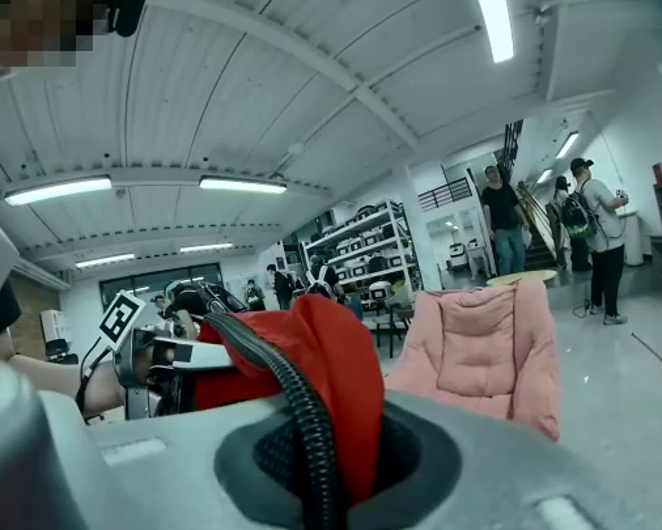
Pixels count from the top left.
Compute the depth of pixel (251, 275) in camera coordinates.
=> Around 560cm.
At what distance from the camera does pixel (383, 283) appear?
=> Around 286cm.
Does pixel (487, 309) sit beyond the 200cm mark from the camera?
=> No.
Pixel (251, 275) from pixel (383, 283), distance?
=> Around 413cm.
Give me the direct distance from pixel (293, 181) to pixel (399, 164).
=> Around 183cm.
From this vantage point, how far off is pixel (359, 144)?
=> Around 279cm.
